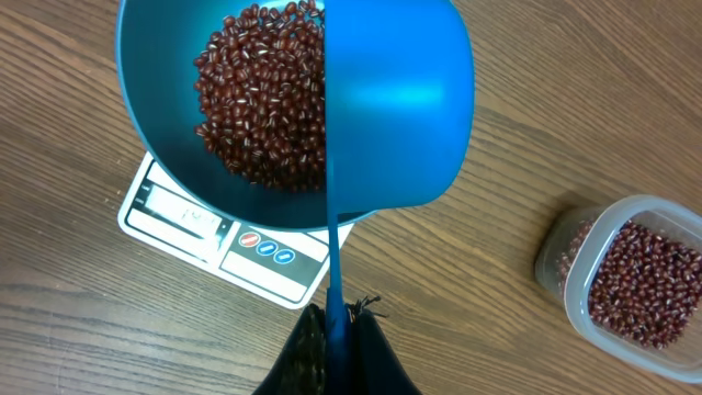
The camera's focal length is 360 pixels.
gap fingertips the blue bowl at (x=165, y=27) - 7 inches
tool tip to the scale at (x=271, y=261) - 7 inches
